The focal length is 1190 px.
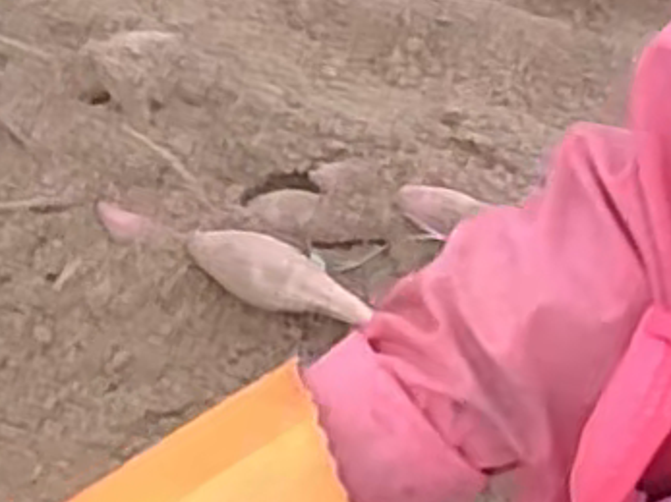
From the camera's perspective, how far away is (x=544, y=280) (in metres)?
0.427

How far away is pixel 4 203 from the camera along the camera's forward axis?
4.444 feet

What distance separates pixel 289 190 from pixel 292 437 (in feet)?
3.083

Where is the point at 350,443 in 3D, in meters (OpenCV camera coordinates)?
(0.005, 0.071, 0.442)

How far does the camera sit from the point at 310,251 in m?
1.360

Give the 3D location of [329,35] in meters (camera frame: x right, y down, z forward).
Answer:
(-0.009, -0.279, 1.545)

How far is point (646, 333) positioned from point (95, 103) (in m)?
1.098

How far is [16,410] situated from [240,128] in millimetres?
426

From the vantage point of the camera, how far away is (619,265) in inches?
16.42

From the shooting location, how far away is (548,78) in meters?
1.542

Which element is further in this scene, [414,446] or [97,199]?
[97,199]

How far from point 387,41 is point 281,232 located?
0.340 meters

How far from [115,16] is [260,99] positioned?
0.210 m

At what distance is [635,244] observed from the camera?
16.31 inches

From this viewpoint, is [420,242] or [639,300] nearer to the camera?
[639,300]

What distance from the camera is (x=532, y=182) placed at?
4.505 feet

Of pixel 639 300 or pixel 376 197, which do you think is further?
pixel 376 197

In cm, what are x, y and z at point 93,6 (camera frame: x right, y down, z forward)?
(-29.8, -30.2, 144.3)

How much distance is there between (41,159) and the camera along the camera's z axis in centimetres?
135.1

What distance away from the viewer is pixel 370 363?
0.447m

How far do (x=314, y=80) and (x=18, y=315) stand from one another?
18.06 inches
